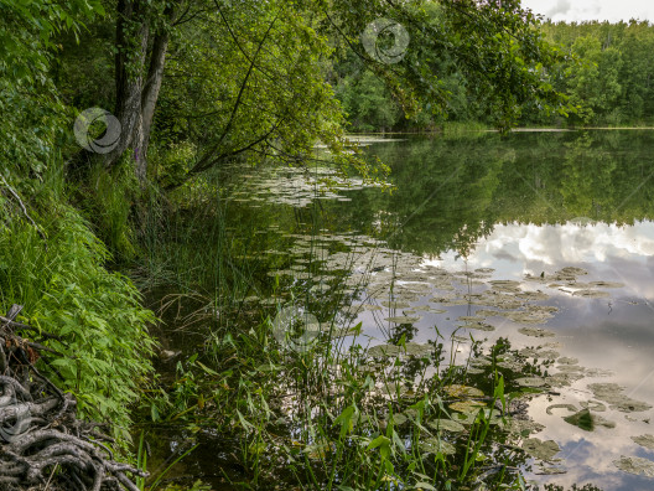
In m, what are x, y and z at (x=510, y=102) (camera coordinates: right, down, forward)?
(2.05, -1.59, 6.13)

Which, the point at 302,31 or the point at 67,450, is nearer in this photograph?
the point at 67,450

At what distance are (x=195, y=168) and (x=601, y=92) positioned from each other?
67763 mm

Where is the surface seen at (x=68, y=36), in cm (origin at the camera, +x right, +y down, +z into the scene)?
(-466, -379, 1062)

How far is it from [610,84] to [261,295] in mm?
70462

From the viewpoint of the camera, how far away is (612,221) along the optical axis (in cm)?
1136

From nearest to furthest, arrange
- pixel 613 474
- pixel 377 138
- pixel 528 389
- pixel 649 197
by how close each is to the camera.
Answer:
1. pixel 613 474
2. pixel 528 389
3. pixel 649 197
4. pixel 377 138

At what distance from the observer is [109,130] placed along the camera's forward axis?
27.3 feet

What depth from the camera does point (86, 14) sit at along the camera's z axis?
12.0 feet

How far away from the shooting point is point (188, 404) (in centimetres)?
422

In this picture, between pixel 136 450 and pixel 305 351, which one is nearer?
pixel 136 450

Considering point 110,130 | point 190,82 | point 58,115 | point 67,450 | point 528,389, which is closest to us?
point 67,450

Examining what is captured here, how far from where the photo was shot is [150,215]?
858 centimetres

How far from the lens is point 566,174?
18.9 m

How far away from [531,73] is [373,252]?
3.63 meters

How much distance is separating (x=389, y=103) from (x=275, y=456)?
47.5m

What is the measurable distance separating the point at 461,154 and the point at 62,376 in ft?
86.0

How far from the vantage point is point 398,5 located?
23.6 feet

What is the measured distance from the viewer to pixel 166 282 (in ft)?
22.5

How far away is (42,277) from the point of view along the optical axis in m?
3.52

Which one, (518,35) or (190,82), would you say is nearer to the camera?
(518,35)

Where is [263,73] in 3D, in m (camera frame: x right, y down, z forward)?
(-1.05, -2.87, 9.54)

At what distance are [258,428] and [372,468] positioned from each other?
3.08 feet
